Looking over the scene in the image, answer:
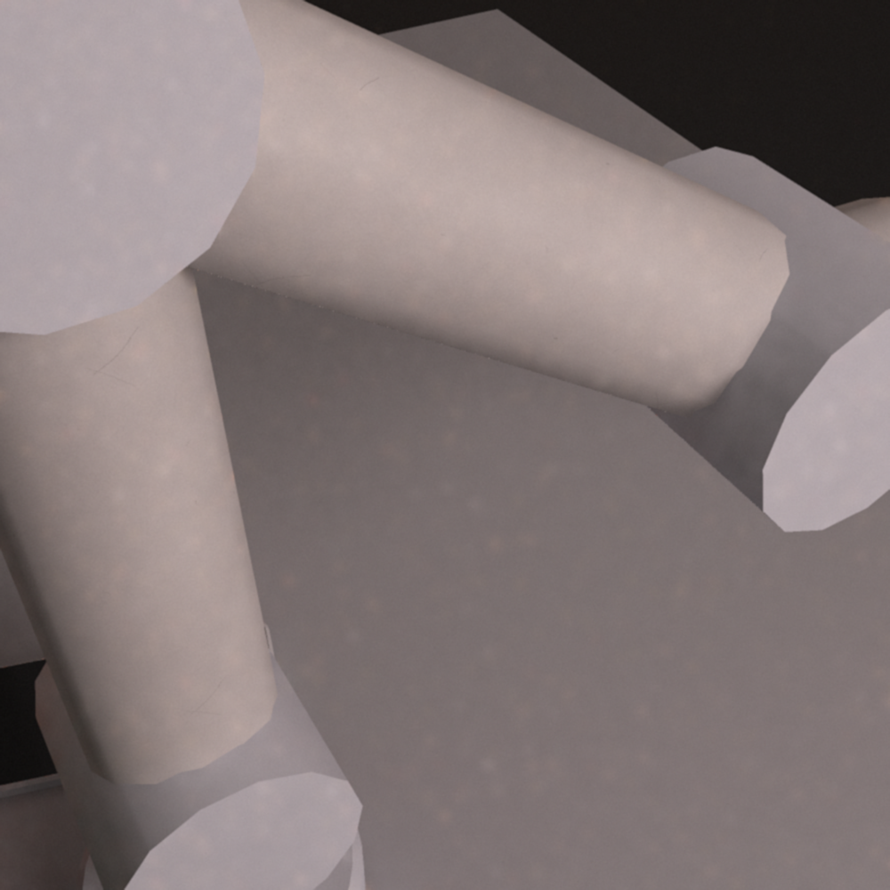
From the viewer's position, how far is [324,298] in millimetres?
292

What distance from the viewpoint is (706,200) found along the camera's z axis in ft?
1.102

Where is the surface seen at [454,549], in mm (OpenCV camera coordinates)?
(5, 58, 663)

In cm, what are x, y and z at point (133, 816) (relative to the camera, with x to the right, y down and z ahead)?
(-9.9, 11.8, 38.1)

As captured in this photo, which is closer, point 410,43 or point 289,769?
point 289,769

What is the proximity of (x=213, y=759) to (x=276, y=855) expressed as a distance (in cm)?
5.1

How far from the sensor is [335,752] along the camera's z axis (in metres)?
0.566

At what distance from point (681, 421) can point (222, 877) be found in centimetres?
21.5

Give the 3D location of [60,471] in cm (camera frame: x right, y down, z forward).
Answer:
(-9.3, 0.6, 29.0)

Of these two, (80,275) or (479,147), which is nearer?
(80,275)

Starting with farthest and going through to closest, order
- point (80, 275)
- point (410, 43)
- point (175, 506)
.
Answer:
point (410, 43) > point (175, 506) > point (80, 275)

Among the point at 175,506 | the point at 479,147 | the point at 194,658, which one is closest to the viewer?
the point at 479,147

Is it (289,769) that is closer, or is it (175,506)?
(175,506)

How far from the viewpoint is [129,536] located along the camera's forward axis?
1.015ft

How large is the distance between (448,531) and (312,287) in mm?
399

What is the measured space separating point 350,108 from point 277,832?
0.250m

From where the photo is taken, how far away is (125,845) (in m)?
0.381

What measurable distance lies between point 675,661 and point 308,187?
0.409m

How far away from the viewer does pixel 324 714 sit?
1.909 ft

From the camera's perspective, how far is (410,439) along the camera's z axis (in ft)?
2.402

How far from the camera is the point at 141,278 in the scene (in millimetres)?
250

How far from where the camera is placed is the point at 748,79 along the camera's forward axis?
97.93 inches

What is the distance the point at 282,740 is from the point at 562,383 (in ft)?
1.376
